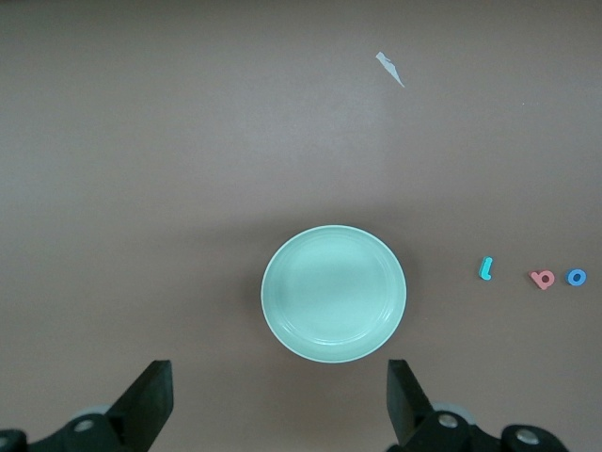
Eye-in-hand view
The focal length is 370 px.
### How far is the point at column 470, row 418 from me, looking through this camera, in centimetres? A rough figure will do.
54

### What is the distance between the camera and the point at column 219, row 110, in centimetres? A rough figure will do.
48

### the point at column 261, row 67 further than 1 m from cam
no

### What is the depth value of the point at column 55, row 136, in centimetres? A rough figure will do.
49

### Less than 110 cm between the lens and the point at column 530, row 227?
yes

